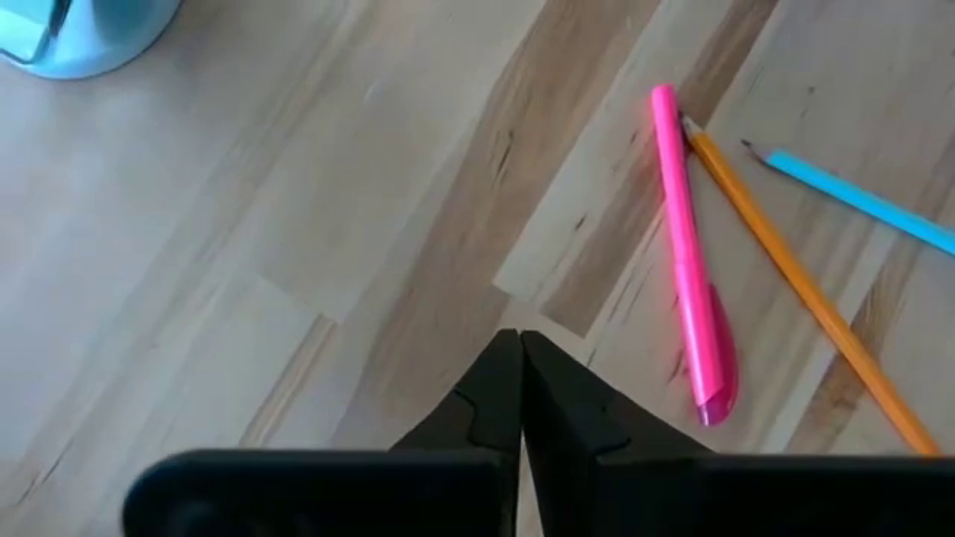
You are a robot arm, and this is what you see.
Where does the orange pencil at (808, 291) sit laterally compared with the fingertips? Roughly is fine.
right 121 millimetres

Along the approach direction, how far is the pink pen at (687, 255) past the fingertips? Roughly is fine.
90 millimetres

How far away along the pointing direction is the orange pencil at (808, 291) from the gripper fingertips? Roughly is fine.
82 millimetres

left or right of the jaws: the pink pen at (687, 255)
right

